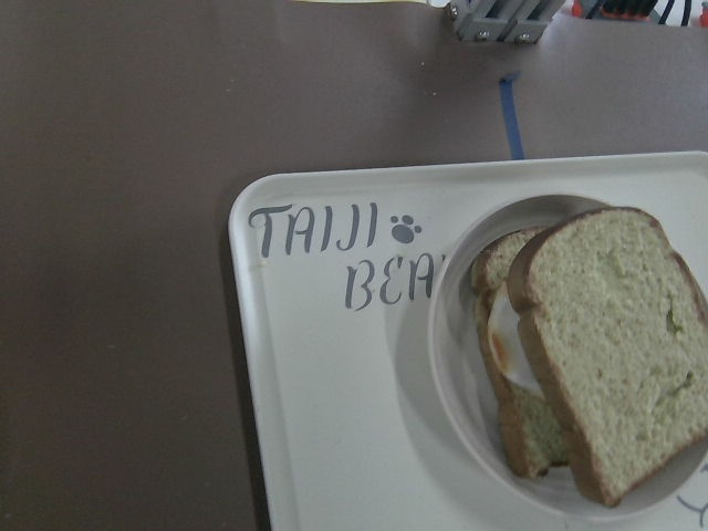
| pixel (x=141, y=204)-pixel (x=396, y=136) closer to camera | pixel (x=141, y=204) |
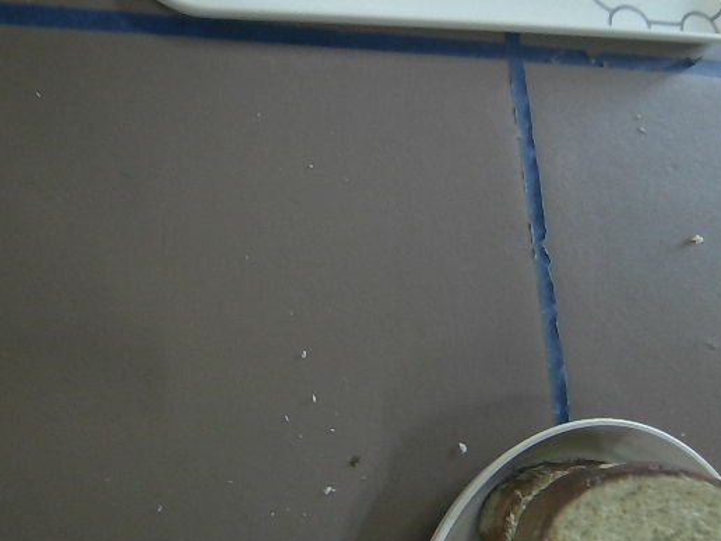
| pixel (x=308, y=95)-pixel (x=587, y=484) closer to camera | pixel (x=587, y=484) |
